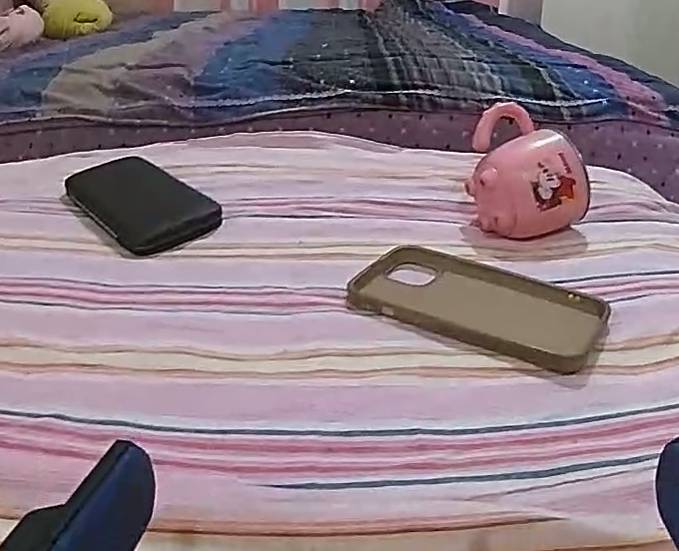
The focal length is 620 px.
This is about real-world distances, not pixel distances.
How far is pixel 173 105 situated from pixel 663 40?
6.686ft

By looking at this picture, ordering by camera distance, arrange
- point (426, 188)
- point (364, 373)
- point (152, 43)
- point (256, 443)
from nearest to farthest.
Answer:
point (256, 443)
point (364, 373)
point (426, 188)
point (152, 43)

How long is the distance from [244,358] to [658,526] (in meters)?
0.210

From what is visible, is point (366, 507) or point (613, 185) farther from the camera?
point (613, 185)

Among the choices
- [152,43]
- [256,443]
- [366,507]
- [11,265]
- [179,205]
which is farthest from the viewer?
[152,43]

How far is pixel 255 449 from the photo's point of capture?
0.253m

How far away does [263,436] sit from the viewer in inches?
10.24

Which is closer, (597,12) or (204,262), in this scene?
(204,262)

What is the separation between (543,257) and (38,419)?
0.334 m

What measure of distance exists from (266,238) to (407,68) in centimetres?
71.5

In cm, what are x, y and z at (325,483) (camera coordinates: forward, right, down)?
(23.6, -0.7, 8.3)

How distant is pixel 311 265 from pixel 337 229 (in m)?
0.055

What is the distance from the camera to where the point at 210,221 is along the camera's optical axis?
44.9cm

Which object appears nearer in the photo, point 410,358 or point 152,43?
point 410,358

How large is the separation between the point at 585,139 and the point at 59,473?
960 millimetres

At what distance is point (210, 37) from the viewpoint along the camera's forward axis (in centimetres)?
140.9

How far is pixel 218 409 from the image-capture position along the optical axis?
10.83 inches

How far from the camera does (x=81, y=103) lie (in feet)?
3.301

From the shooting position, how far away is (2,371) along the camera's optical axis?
29.2 cm

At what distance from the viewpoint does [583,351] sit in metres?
0.301

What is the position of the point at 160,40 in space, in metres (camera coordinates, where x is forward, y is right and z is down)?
(1.390, -0.446, -0.568)

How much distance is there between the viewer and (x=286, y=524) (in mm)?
215

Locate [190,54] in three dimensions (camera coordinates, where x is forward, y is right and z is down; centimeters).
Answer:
(117.2, -30.8, -44.4)
